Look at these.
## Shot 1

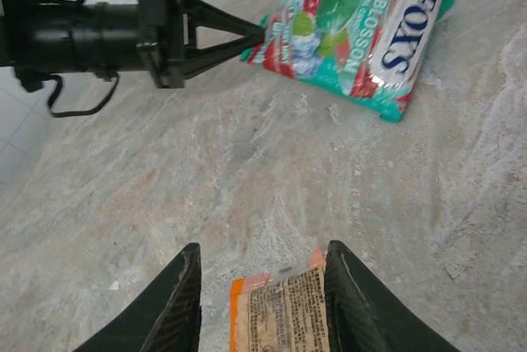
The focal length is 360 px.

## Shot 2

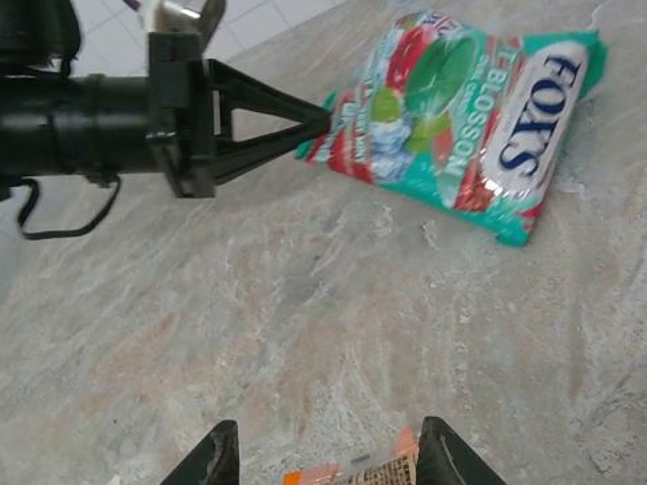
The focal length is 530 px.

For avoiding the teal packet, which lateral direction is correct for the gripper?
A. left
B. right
A. left
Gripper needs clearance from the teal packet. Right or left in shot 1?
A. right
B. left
B. left
